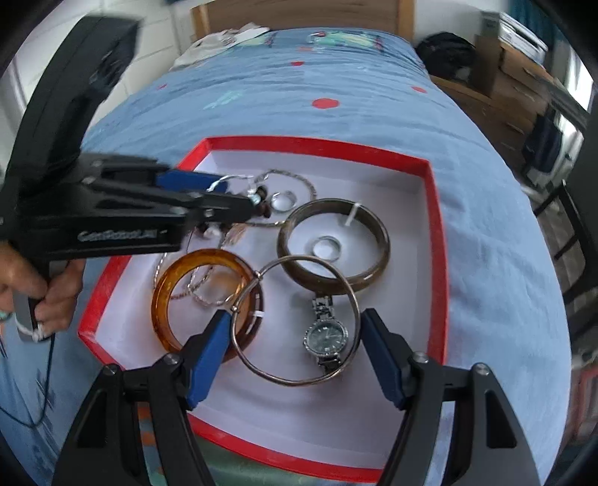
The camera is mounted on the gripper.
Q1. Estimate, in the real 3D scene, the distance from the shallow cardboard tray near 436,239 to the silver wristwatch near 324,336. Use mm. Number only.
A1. 83

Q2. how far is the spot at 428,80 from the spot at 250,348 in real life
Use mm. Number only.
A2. 905

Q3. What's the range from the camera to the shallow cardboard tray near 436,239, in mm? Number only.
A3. 114

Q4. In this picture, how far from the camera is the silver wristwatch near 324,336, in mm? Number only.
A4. 115

